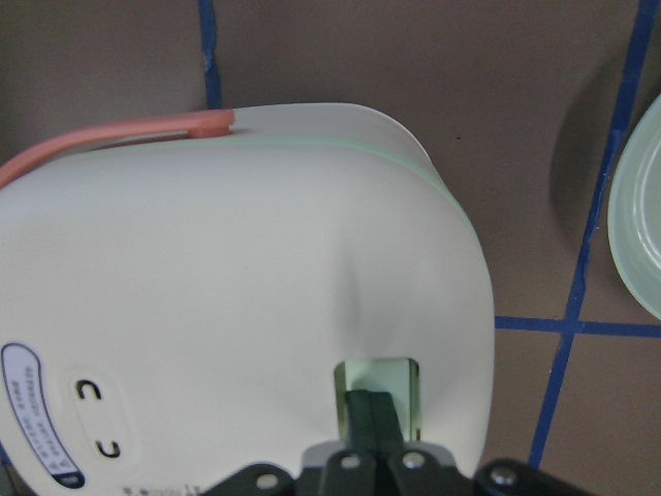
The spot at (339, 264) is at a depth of 5 inches.
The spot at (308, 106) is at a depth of 11 inches.
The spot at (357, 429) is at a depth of 5 inches.
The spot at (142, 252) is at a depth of 5 inches.
